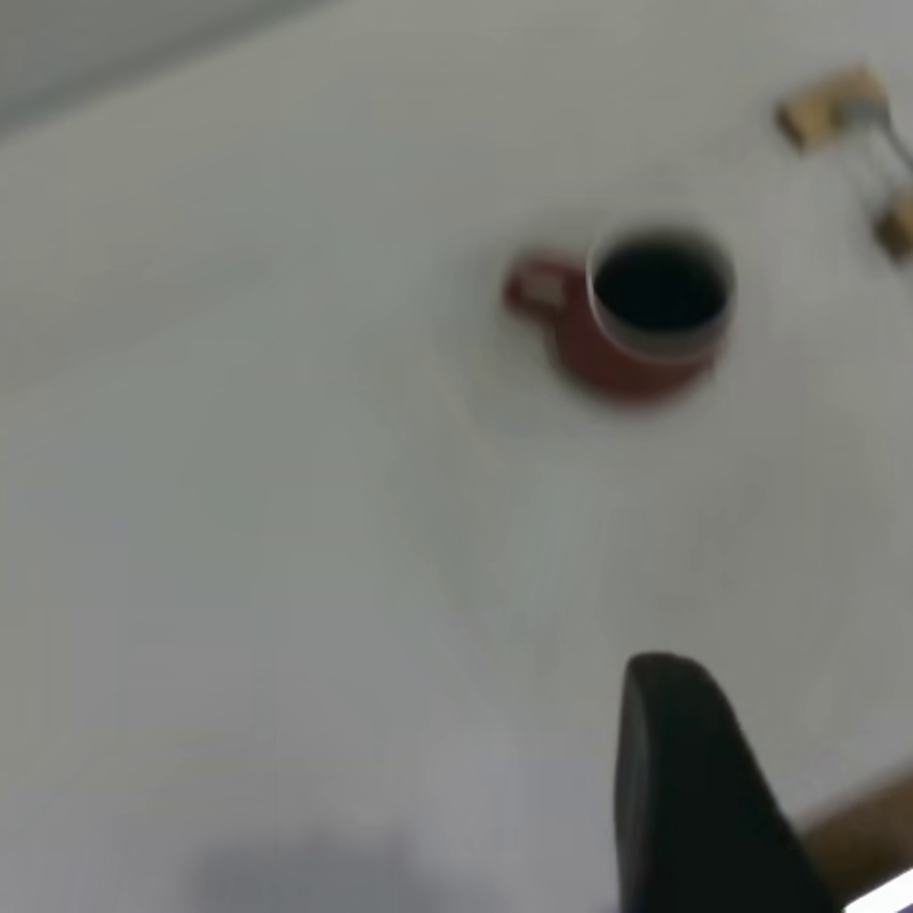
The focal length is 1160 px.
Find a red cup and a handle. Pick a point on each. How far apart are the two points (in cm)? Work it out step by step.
Red cup: pixel (632, 360), depth ≈ 61.6 cm
Handle: pixel (539, 286), depth ≈ 65.8 cm
Difference in the image plane ≈ 6.3 cm
Depth difference = 65.8 - 61.6 = 4.2 cm
Distance = √(difference in the image plane² + depth difference²) = √(6.3² + 4.2²) = 7.6 cm
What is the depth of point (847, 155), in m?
0.711
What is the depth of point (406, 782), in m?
0.607
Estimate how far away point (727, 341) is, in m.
0.677
